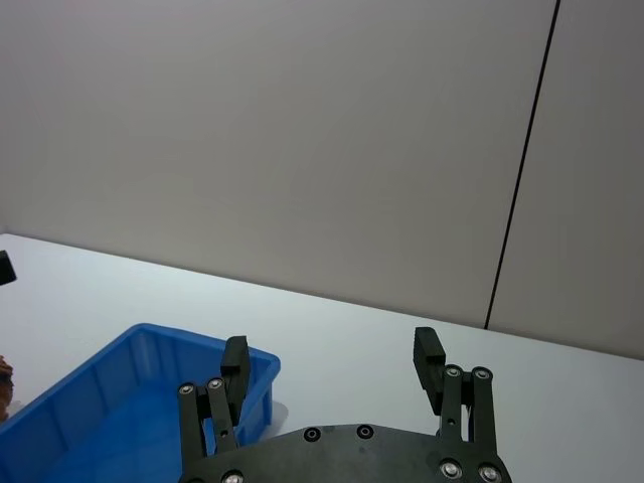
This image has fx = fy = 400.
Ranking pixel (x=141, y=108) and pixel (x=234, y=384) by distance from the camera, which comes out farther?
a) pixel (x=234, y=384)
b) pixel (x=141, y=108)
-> b)
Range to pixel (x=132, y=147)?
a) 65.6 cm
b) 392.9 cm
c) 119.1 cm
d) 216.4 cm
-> a)
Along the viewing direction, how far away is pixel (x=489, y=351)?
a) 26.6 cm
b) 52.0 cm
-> b)
